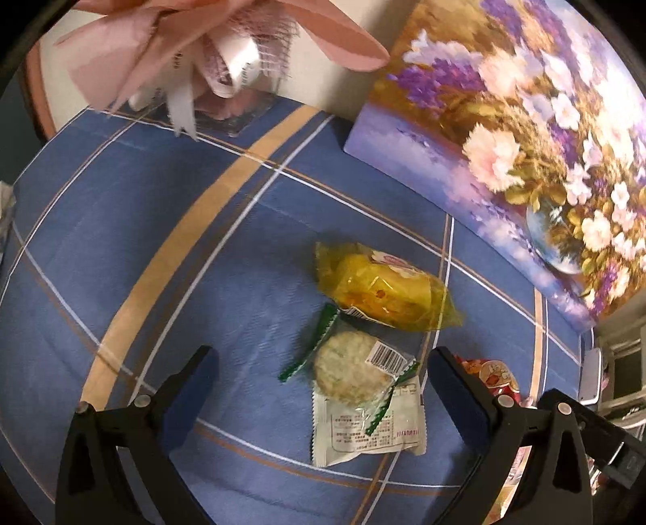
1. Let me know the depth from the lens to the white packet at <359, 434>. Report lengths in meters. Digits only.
0.140
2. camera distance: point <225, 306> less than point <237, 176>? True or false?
True.
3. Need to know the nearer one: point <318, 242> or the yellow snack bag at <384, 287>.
yellow snack bag at <384, 287>
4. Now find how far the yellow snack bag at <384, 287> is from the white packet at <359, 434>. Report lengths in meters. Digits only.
0.100
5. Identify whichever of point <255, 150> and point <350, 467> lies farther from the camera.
point <255, 150>
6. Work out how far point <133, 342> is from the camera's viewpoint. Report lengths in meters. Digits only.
0.136
